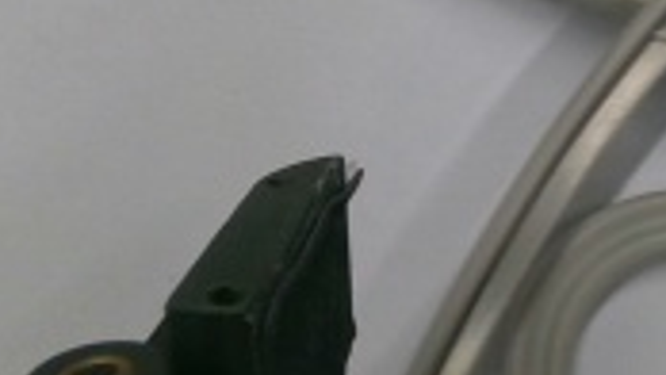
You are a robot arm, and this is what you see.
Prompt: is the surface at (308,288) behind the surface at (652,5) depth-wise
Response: no

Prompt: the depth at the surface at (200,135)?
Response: 0.162 m

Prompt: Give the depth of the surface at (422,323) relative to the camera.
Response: 0.141 m

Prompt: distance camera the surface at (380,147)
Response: 0.156 m

